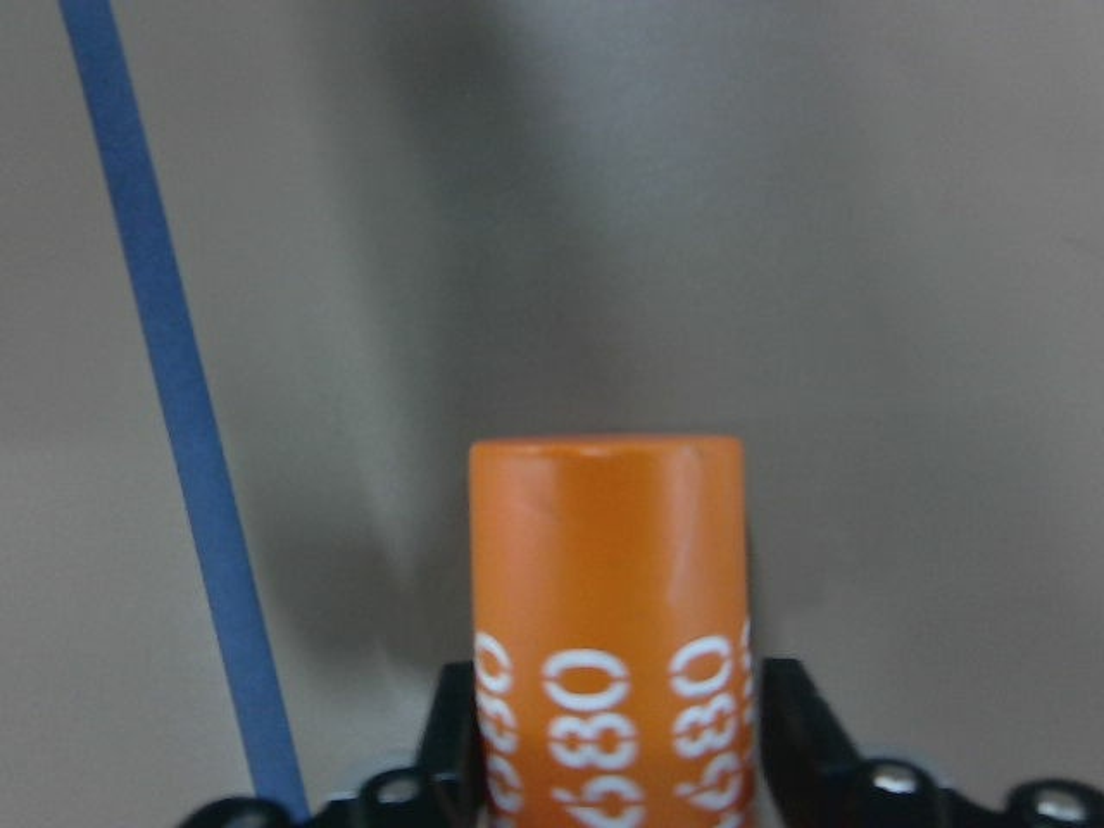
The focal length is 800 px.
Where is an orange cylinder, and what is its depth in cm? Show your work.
Pixel: (611, 568)
Edge pixels: (474, 637), (747, 629)
Size in the image = sqrt((747 - 474)^2 + (637 - 629)^2) = 273 px
Real size ≈ 4.4 cm
Depth = focal length * real size / size in the image = 800 * 4.4 / 273 = 12.9 cm
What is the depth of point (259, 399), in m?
0.166
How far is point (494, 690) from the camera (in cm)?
12.7
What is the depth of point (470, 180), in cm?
16.5
